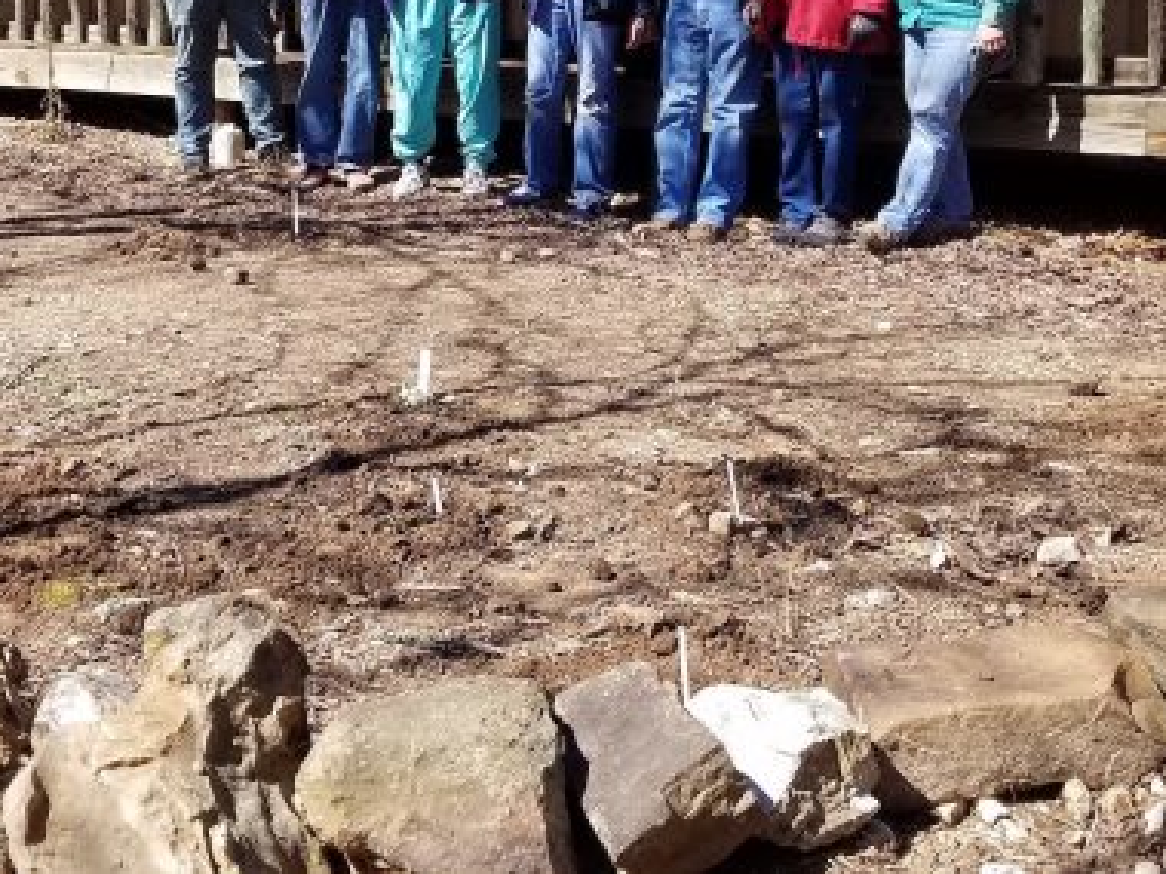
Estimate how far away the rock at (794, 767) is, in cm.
331.2
